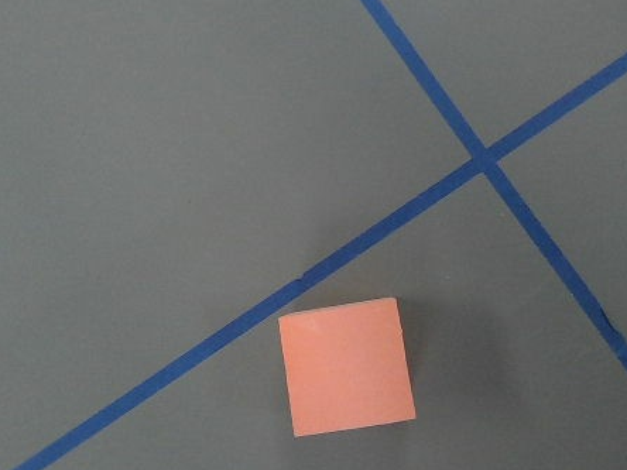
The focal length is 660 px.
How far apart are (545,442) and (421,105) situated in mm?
214

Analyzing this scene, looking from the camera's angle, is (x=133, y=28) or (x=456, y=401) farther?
(x=133, y=28)

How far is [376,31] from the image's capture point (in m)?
0.408

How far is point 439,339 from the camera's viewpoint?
1.301ft

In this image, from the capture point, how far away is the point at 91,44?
42.1cm

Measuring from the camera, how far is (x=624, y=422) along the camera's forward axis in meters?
0.386

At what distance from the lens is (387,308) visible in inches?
13.32

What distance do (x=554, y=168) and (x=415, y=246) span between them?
0.096 metres

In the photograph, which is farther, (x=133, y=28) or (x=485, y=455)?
(x=133, y=28)

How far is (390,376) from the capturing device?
336 millimetres

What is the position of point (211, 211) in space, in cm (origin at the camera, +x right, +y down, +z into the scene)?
(-6.4, -1.5, 41.0)

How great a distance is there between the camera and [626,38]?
15.62 inches

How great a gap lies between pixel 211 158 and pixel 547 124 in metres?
0.209

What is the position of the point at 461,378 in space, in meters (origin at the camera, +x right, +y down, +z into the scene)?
(0.088, 0.086, 0.394)

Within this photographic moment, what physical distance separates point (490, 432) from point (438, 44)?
0.237 m

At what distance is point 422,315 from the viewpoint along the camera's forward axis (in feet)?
1.306

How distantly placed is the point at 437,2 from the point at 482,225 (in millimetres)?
143

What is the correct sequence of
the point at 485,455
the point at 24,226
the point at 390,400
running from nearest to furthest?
1. the point at 390,400
2. the point at 485,455
3. the point at 24,226

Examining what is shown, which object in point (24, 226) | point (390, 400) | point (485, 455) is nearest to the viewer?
point (390, 400)

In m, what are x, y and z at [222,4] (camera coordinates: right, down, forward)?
(-0.059, -0.148, 0.416)

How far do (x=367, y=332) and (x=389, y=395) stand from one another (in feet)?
0.109

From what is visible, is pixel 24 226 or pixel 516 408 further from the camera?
pixel 24 226

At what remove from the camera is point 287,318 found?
0.342 meters
